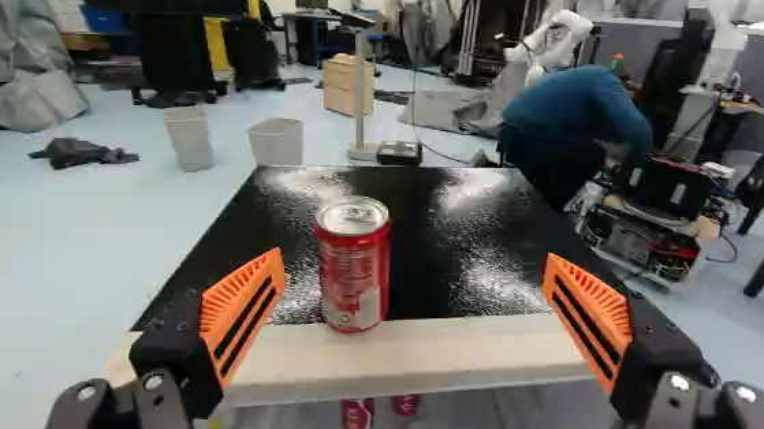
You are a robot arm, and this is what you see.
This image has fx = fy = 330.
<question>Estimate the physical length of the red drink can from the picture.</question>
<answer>Roughly 4.6 in.</answer>
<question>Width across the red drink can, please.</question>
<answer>Roughly 2.2 in.</answer>
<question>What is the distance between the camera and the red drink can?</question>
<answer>Roughly 10.3 in.</answer>
